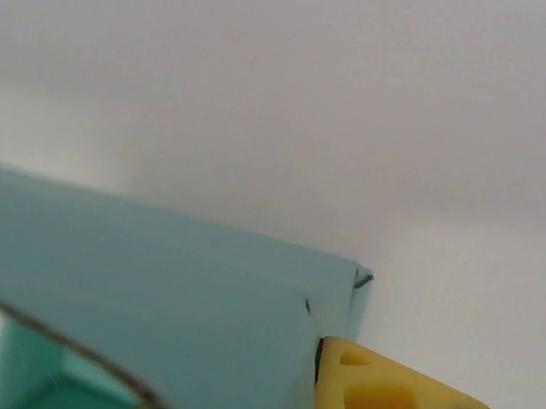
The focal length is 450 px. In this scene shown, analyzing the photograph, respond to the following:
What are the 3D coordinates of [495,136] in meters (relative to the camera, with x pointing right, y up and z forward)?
(0.126, 0.038, 0.244)

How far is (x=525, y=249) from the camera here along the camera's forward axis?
0.23 meters

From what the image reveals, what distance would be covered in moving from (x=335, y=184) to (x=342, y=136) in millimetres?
29

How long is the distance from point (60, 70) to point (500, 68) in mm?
265

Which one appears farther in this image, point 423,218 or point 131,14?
point 131,14

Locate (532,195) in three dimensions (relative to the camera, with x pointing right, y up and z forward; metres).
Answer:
(0.142, 0.005, 0.235)

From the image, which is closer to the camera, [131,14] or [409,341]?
[409,341]

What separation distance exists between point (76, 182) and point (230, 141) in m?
0.09

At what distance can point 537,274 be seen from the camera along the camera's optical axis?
22.8 cm

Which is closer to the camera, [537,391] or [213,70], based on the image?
[537,391]

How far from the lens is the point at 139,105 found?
27.2cm

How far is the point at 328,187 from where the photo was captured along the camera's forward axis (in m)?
0.25

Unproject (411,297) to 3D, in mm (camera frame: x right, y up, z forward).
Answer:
(73, -49, 234)

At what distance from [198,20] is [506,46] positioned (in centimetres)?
18.6

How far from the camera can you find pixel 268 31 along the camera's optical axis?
27.2 centimetres

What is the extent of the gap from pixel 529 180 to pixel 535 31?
9.1cm

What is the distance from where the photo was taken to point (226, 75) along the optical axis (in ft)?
0.89

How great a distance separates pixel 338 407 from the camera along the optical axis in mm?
67

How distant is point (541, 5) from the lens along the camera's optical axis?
0.831ft

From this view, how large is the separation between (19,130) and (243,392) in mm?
262

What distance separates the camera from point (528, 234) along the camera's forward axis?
0.23 m
